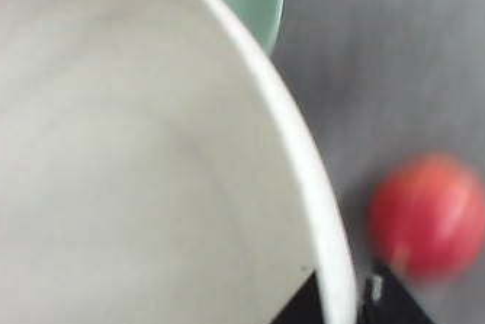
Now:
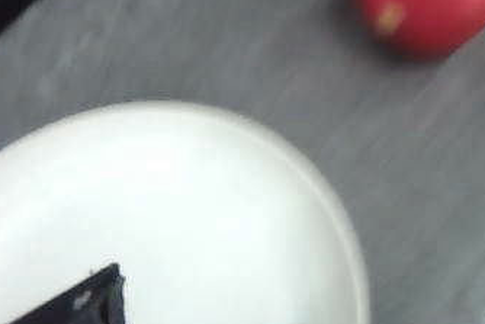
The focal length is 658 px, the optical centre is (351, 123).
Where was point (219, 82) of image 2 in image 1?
hidden
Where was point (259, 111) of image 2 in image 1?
hidden
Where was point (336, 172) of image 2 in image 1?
out of view
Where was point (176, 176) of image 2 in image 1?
out of view
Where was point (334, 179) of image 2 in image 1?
out of view
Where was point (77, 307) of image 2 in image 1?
on the gripper
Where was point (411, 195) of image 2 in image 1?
out of view
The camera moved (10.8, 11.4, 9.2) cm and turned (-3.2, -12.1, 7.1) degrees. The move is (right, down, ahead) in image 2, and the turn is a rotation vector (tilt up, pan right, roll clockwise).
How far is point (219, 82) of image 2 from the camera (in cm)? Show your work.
Match in image 1: hidden, so can't triangulate
Estimated depth ≈ 35.0 cm
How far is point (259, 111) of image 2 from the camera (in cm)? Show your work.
Match in image 1: hidden, so can't triangulate
Estimated depth ≈ 34.2 cm
